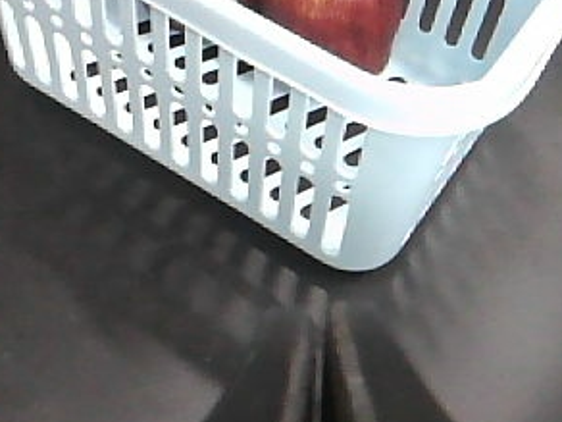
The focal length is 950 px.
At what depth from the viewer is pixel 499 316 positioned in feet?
1.427

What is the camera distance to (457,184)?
1.568ft

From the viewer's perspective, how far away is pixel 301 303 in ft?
1.402

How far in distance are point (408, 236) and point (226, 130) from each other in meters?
0.098

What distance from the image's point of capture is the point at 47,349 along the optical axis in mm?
404

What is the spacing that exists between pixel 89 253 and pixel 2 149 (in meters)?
0.074

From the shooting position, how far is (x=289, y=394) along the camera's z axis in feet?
0.303

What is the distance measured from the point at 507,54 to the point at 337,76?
66 millimetres

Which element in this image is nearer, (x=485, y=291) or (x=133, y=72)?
(x=133, y=72)

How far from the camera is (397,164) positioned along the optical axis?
35.5 centimetres

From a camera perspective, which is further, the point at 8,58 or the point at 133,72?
the point at 8,58

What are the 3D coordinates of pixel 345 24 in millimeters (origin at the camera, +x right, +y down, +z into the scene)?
(31, -90, 456)

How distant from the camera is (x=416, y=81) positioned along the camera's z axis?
510 mm

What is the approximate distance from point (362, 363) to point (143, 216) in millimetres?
354

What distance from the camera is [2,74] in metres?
0.490

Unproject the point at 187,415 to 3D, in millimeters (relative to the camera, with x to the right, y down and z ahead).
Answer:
(-37, 81, 394)

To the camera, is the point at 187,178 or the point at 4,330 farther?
the point at 187,178

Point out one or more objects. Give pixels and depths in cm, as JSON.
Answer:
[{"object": "pale blue-white basket", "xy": [168, 99], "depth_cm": 40.2}]
